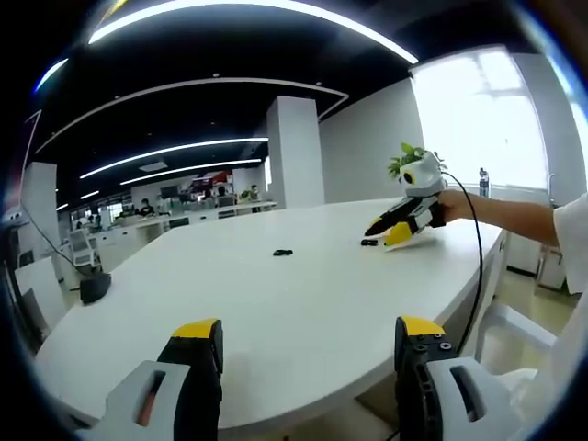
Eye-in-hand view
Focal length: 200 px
the spot at column 244, row 382 range from camera ... 8.6cm
which nearer the spot at column 385, row 327 or the spot at column 291, row 313 ... the spot at column 385, row 327
the spot at column 262, row 354 distance from lens ... 11.3cm
the spot at column 293, row 333 depth value ... 13.5cm
